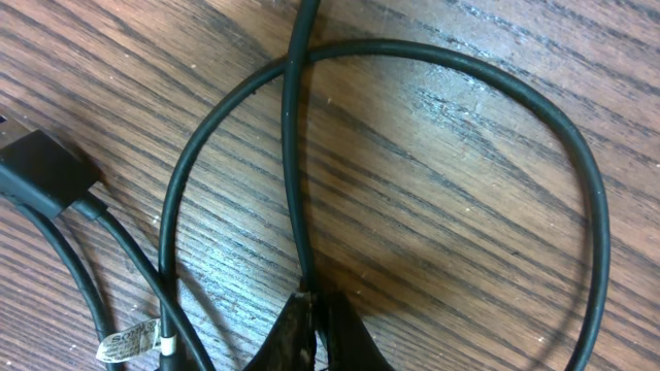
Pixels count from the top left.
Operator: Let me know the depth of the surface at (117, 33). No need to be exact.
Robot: 8cm
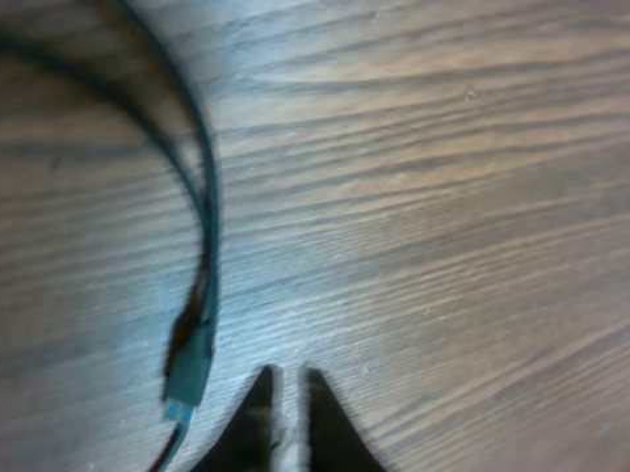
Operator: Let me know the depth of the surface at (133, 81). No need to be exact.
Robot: 12cm
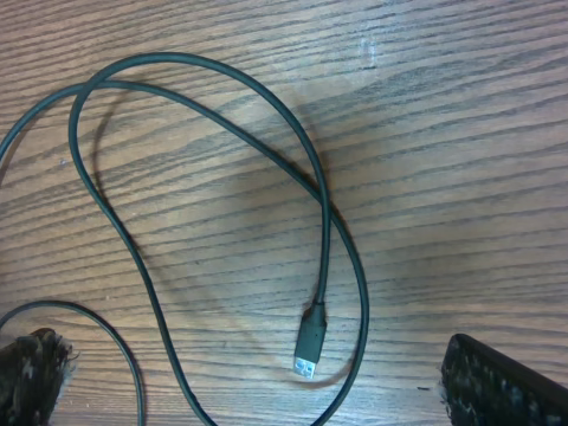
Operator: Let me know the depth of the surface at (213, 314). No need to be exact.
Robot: 23cm
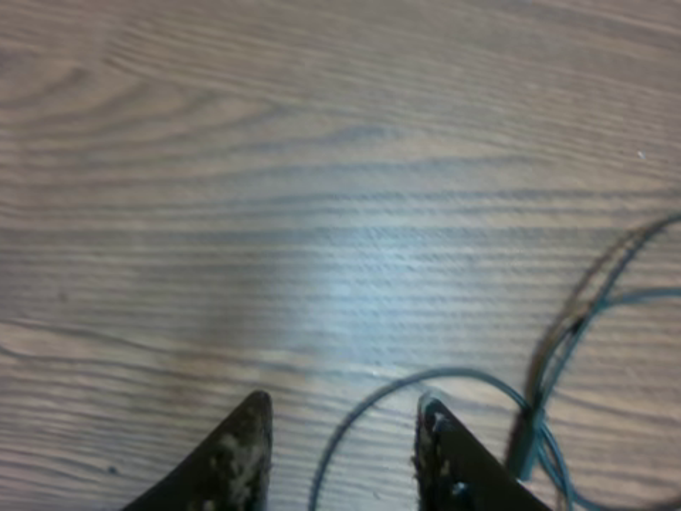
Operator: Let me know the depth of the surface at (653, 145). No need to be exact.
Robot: 26cm
